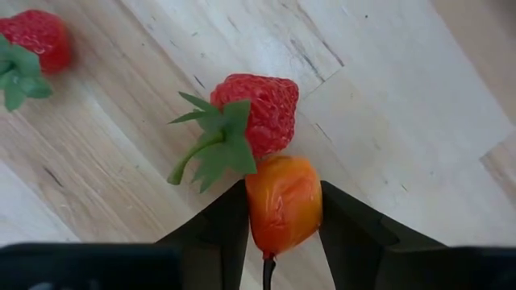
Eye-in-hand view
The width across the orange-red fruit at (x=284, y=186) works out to 0.024 meters.
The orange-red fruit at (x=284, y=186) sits 0.088 meters from the camera.
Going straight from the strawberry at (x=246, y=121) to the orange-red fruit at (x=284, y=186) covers 0.025 meters.
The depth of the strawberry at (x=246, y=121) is 0.082 meters.
